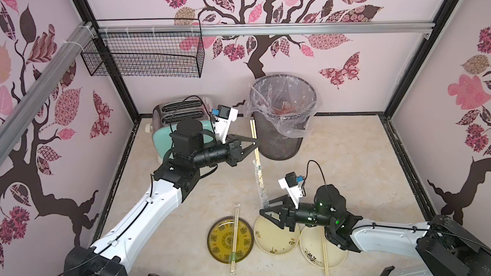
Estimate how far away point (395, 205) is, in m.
0.954
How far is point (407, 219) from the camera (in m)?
0.927
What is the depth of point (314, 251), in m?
0.844
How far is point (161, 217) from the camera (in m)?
0.521
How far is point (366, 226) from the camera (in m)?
0.614
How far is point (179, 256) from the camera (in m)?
0.842
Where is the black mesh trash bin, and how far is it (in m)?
(282, 105), 1.094 m
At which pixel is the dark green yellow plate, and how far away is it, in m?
(221, 234), 0.883 m
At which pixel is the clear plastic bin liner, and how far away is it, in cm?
(288, 101), 107.0 cm
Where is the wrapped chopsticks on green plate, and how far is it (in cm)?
(236, 223), 88.4 cm
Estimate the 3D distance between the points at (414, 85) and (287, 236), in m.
0.816
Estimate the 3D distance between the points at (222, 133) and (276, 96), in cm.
45.7
